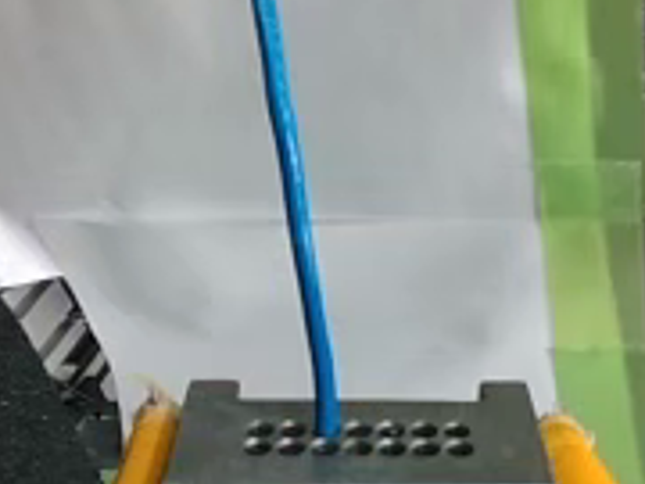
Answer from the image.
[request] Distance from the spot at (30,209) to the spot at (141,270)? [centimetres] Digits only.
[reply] 6.4
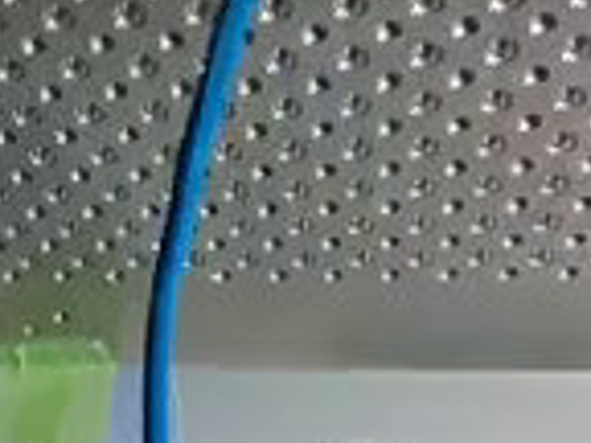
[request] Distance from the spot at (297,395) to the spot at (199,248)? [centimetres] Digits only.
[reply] 29.3
